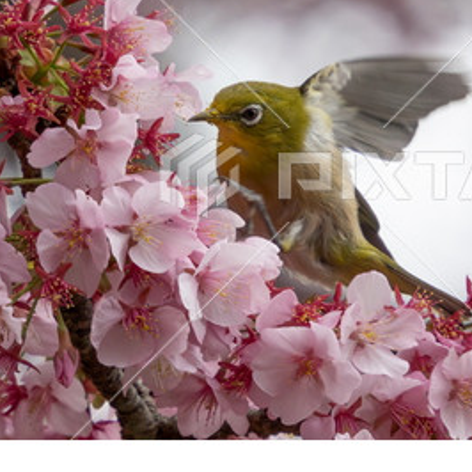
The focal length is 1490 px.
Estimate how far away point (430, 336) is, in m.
0.344
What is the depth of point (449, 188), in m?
0.429
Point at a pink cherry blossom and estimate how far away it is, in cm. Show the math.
Position in the image: (302, 371)
Opposite edges: (254, 357), (357, 385)
Size in pixels = sqrt((357 - 254)**2 + (385 - 357)**2) = 107 px
True size ~ 2.4 cm
Distance from the camera = focal length * true size / size in pixels = 1490 * 2.4 / 107 = 33.4 cm
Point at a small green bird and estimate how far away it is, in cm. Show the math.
Position in the image: (314, 165)
Opposite edges: (304, 283), (350, 62)
Size in pixels = sqrt((350 - 304)**2 + (283 - 62)**2) = 226 px
True size ~ 6.3 cm
Distance from the camera = focal length * true size / size in pixels = 1490 * 6.3 / 226 = 41.5 cm
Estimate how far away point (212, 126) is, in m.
0.412
